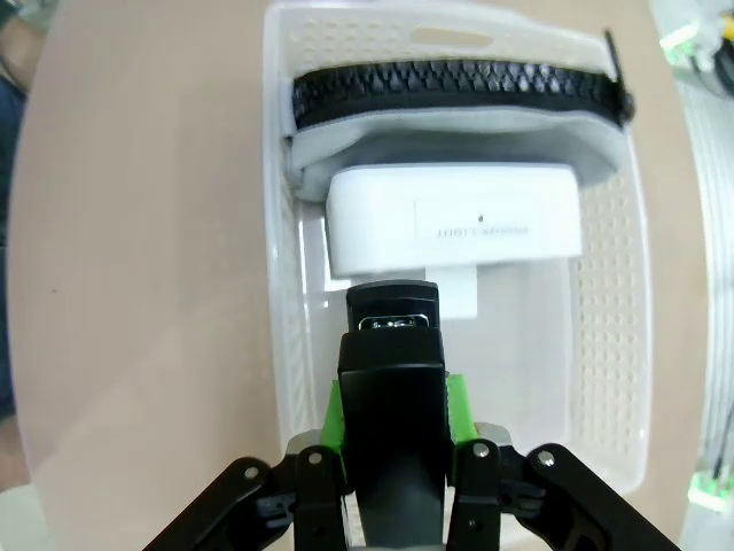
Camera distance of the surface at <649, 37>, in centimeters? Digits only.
31.0
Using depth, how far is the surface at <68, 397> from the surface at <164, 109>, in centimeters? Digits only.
20.9
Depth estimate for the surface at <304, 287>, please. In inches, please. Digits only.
9.9
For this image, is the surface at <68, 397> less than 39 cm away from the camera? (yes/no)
Yes
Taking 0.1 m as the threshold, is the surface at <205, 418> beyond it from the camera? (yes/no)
Yes
